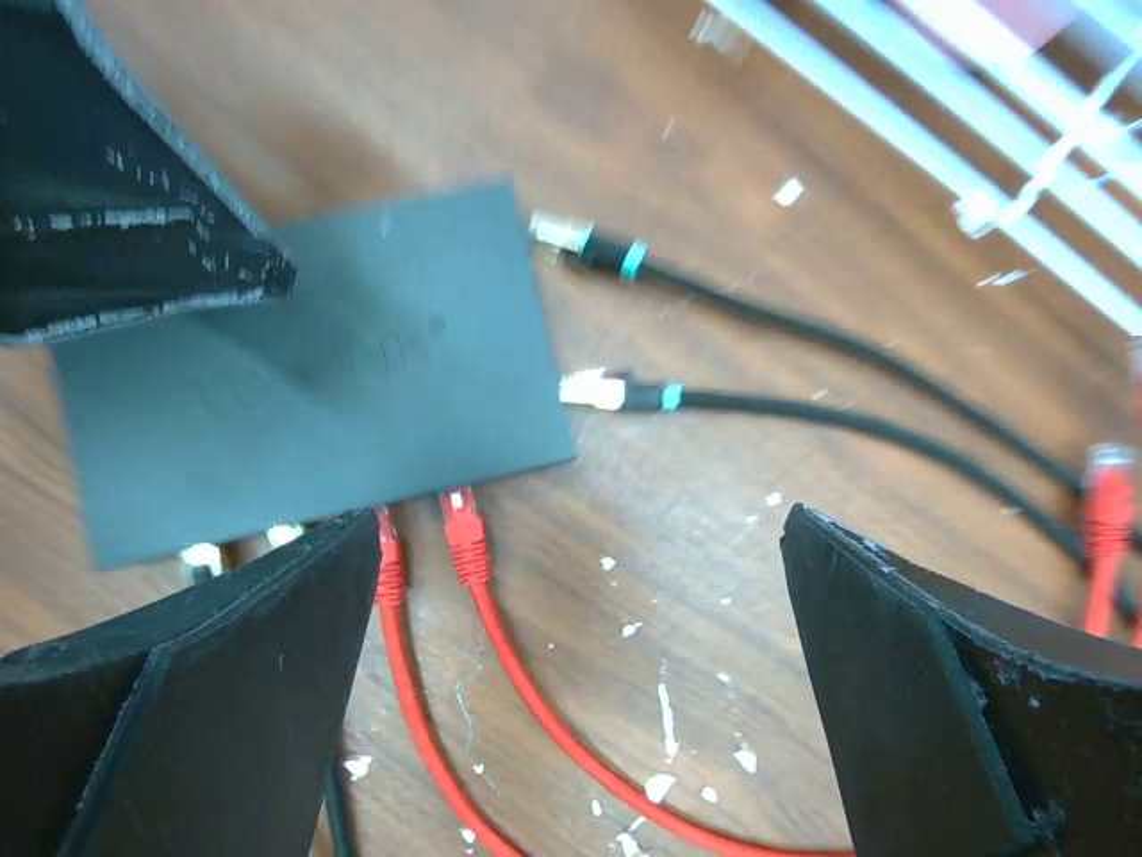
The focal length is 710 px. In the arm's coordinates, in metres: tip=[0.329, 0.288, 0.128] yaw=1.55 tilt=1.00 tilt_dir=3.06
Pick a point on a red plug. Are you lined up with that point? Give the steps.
Red plug: pixel (466, 534)
Where the gripper would land, going straight down: (554, 524)
Error right in the picture ≈ -0.031 m
Error up in the picture ≈ -0.004 m
Picture right, in the arm's axes = (cos(yaw), sin(yaw)) = (cos(1.55), sin(1.55)) = (0.021, 1.000)
Picture up, in the arm's axes = (-sin(yaw), cos(yaw)) = (-1.000, 0.021)
Move = error right × picture right + error up × picture up = -0.031 × (0.021, 1.000) + (-0.004) × (-1.000, 0.021) = (0.003, -0.031) m
Goal = tip + move = (0.329, 0.288) + (0.003, -0.031) = (0.332, 0.257) m
Distance to move = √(0.003² + (-0.031)²) = 0.031 m
Lined up (within 0.02 m)? 0.031 ≥ 0.02, so no
